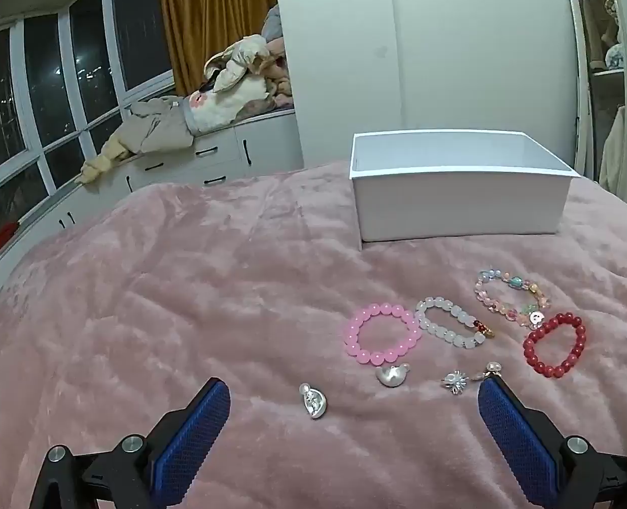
- point (464, 401) distance from point (112, 252) (cm): 55
- point (168, 127) distance from point (478, 151) (cm): 147
- point (406, 61) distance from point (196, 86) (cm): 134
- point (464, 401) distance from viewpoint (cm): 20
